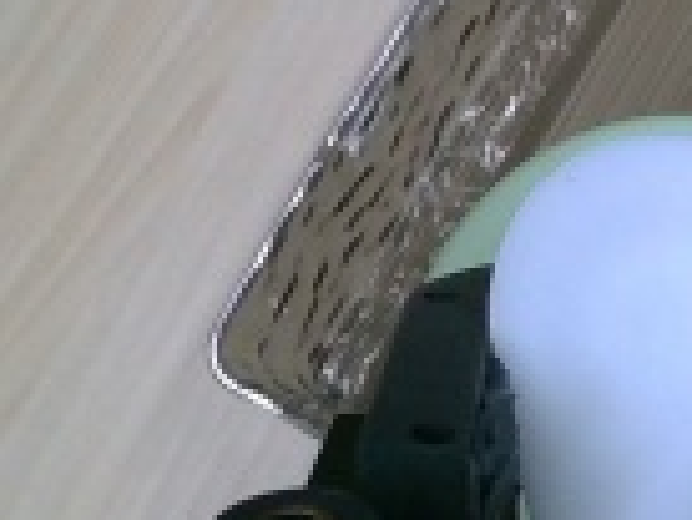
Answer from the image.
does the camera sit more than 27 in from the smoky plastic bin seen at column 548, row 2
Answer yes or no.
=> No
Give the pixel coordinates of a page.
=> Page not visible
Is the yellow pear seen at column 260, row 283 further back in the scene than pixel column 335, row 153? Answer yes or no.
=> Yellow pear not found
